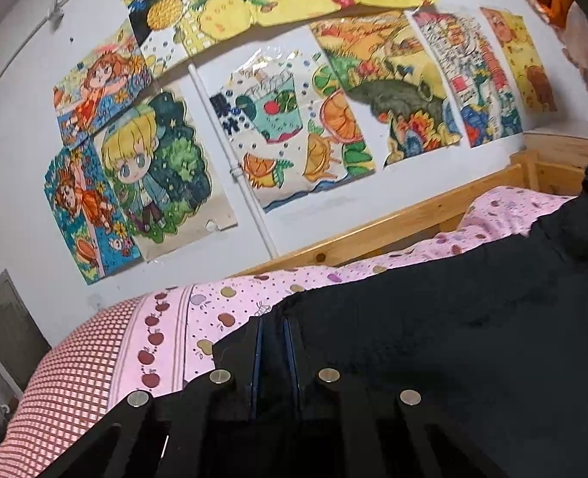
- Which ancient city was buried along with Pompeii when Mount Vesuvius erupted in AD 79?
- Herculaneum
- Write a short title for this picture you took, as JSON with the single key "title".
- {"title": "Black Fabric on a Bed Beneath Colourful Cartoon Pictures"}
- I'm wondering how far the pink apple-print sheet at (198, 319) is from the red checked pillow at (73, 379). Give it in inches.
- ~6.6 in
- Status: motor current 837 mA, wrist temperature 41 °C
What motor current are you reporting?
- 837 mA
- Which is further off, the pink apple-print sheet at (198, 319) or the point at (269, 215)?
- the point at (269, 215)
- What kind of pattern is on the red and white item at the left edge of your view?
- A small check pattern
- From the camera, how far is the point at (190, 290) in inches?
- ~12.7 in
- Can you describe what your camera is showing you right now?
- A large piece of black fabric, possibly a garment, lies across a bed with a pink patterned sheet and a wooden rail behind it. On the white wall above hang several colourful pictures with cartoon characters and fruit. A red and white patterned item sits at the left, and dark gripper parts show at the bottom.
